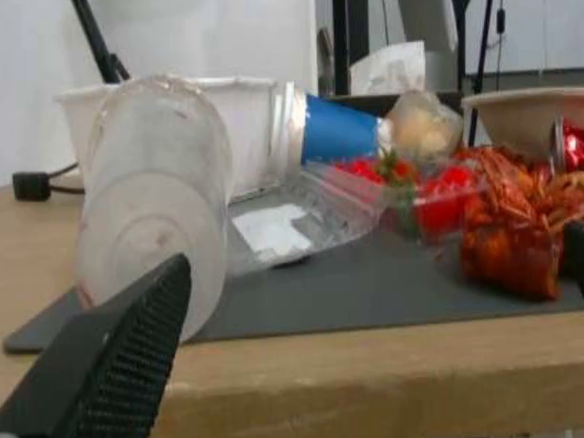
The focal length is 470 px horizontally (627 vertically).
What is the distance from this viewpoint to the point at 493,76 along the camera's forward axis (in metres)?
2.48

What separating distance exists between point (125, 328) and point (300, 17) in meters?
0.69

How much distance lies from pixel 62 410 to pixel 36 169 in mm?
864

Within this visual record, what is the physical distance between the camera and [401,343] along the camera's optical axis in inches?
7.06

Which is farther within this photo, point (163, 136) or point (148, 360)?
point (163, 136)

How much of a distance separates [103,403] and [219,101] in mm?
360

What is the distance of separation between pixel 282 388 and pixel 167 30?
71.6 centimetres

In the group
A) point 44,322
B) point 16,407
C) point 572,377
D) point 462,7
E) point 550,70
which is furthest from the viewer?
point 550,70

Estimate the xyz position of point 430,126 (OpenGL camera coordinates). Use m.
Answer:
(0.150, 0.075, -0.486)

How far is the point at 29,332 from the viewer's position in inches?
8.59

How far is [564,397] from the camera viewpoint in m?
0.15

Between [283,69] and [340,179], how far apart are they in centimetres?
43.9

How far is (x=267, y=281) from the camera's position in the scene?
0.25m

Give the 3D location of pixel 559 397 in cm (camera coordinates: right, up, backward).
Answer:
(9.5, -4.7, -15.5)

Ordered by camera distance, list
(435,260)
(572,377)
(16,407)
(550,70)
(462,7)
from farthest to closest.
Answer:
(550,70), (462,7), (435,260), (572,377), (16,407)

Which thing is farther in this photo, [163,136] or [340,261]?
[340,261]

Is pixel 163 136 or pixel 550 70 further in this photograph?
pixel 550 70

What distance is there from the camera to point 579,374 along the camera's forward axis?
0.504ft

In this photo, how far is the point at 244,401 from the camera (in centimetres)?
16.3

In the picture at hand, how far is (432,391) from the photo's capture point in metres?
0.16

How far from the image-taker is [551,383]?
15.5 cm

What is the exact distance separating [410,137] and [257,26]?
1.155 feet

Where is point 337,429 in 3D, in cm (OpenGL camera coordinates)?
(1.7, -5.6, -16.2)
